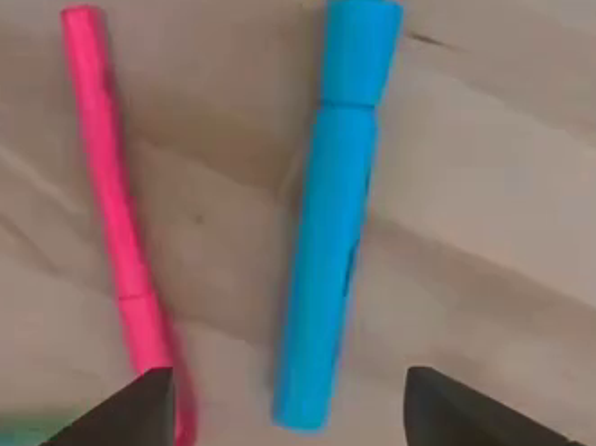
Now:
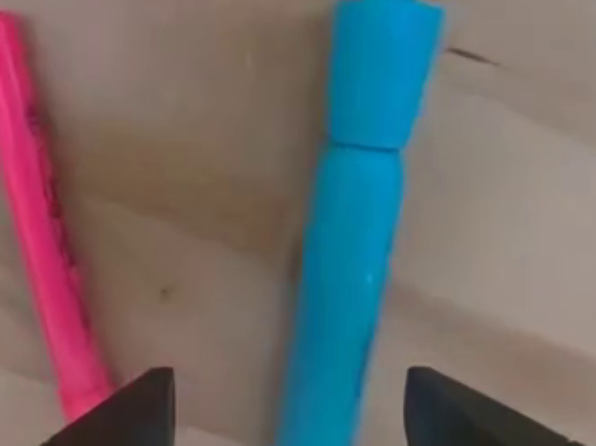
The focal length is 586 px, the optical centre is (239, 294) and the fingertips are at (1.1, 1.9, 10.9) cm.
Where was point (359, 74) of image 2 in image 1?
[343, 52]
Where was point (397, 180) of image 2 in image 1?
[373, 130]
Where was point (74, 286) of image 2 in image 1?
[131, 215]
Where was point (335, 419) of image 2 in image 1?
[329, 323]
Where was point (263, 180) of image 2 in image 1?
[270, 132]
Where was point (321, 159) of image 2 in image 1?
[315, 114]
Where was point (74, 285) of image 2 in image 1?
[131, 213]
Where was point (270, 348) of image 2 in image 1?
[277, 263]
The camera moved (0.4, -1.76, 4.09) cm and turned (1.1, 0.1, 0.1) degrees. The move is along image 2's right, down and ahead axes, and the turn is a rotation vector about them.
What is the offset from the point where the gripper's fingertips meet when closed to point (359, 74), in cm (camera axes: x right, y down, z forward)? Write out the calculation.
In image 1: (343, 52)
Lens distortion: small
Without the rotation = (343, 52) rotated by (-1.1, -0.1, -0.1) degrees = (341, 65)
Shift in x = 341 − 359 = -18 px
Pixels from centre = 341 − 239 = 102 px
Depth = (focal length × move right − pixels from centre × move ahead) / shift = (586 × 0.4 − 102 × 4.09) / (-18) = (234.4 − 417.18) / (-18) = -182.78 / (-18) = 10.2 cm
Right of the camera = (x − centre x) × depth / focal length = (359 − 239) × 10.2 / 586 = 2.1 cm
Down from the camera = (y − centre y) × depth / focal length = (74 − 294) × 10.2 / 586 = -3.8 cm
Offset = (right, down, depth) − fingertips = (2.1, -3.8, 10.2) − (1.1, 1.9, 10.9) = (1.0, -5.7, -0.7) cm
If I closed now, would that point be between the fingertips? no
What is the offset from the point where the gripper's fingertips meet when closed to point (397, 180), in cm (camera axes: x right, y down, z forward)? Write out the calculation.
In image 1: (373, 130)
Lens distortion: small
Without the rotation = (373, 130) rotated by (-1.1, -0.1, -0.1) degrees = (371, 142)
Shift in y = 142 − 180 = -38 px
Pixels from centre = 142 − 294 = -152 px
Depth = (focal length × move down − pixels from centre × move ahead) / shift = (586 × (-1.76) − (-152) × 4.09) / (-38) = (-1031.36 − (-621.68)) / (-38) = -409.68 / (-38) = 10.8 cm
Right of the camera = (x − centre x) × depth / focal length = (397 − 239) × 10.8 / 586 = 2.9 cm
Down from the camera = (y − centre y) × depth / focal length = (180 − 294) × 10.8 / 586 = -2.1 cm
Offset = (right, down, depth) − fingertips = (2.9, -2.1, 10.8) − (1.1, 1.9, 10.9) = (1.8, -4.0, -0.1) cm
If I closed now, would that point be between the fingertips? no
